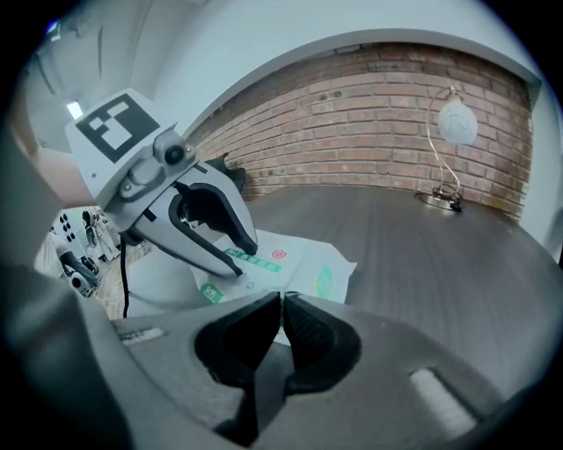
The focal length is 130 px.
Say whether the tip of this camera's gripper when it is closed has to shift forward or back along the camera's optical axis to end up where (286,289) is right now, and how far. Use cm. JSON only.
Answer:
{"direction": "forward", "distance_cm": 2.0}

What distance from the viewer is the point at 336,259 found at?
0.478ft

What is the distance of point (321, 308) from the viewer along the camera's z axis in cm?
7.3

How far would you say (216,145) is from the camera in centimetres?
103.5

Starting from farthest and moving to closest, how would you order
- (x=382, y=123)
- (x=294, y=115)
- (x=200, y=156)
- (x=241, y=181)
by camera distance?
(x=200, y=156)
(x=241, y=181)
(x=294, y=115)
(x=382, y=123)

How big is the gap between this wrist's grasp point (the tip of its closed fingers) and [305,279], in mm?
34

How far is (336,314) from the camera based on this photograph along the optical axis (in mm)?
65

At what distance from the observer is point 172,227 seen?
0.09m

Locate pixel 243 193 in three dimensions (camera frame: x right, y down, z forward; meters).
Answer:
(-0.347, -0.280, 1.114)

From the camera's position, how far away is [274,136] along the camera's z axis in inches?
28.29

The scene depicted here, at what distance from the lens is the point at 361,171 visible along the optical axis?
55.7cm

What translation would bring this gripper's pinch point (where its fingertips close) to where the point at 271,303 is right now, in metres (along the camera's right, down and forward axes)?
(-0.002, 0.005, -0.017)

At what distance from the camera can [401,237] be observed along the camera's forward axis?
0.21m

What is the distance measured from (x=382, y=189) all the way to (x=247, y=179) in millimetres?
906

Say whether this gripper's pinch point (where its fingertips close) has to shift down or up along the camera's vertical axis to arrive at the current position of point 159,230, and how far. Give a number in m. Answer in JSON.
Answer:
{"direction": "up", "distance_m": 0.049}

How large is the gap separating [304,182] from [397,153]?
49.5cm

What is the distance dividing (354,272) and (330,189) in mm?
497

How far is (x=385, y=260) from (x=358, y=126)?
613 millimetres

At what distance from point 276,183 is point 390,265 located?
0.81 meters

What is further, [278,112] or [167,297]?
[278,112]

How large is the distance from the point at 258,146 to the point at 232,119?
348mm

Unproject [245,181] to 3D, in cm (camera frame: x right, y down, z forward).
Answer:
(-30.1, -36.0, 102.5)

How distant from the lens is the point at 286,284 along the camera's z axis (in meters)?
0.13

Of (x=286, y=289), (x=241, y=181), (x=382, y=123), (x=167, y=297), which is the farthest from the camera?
(x=241, y=181)

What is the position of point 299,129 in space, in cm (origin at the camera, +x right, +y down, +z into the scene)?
(8.9, -52.0, 62.3)

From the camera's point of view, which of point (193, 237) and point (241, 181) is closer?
point (193, 237)

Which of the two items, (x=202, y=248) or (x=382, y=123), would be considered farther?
(x=382, y=123)
